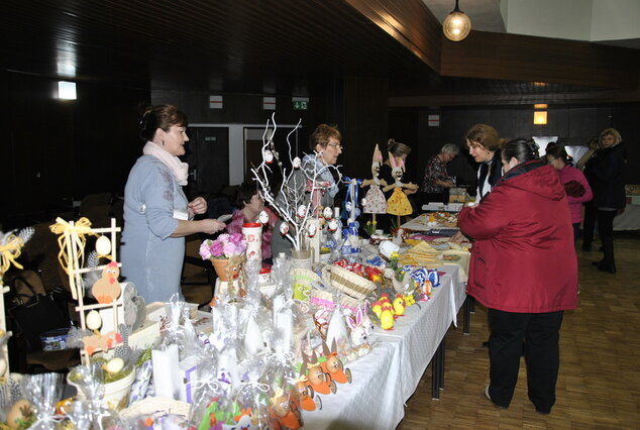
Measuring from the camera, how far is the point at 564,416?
3.08 metres

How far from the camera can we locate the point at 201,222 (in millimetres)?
2420

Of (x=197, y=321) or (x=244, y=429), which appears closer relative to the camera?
(x=244, y=429)

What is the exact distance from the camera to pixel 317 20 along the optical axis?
435 centimetres

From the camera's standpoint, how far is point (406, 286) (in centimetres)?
259

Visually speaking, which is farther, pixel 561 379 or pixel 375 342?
pixel 561 379

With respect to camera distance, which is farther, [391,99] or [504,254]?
[391,99]

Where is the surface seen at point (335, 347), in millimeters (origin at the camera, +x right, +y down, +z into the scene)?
(55, 463, 1802)

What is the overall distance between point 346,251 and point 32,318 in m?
1.80

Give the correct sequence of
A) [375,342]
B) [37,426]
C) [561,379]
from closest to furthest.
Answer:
[37,426] → [375,342] → [561,379]

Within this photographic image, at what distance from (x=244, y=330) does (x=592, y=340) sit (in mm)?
3741

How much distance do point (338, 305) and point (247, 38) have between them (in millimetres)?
3695

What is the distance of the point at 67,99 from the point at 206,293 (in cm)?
422

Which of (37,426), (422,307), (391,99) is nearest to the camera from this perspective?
(37,426)

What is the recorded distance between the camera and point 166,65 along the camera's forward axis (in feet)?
21.5

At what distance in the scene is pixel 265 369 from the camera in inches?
57.6

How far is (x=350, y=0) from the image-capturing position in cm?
388

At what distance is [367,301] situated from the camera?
2.30 m

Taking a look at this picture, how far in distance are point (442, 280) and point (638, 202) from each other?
26.8 feet

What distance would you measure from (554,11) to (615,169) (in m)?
2.72

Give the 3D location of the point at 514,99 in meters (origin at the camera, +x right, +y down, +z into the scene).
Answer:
(4.10, -2.44, 10.90)

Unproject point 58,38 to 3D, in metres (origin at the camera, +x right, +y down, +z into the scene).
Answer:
(-2.52, -1.69, 4.96)

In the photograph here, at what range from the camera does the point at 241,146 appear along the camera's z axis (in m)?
10.2
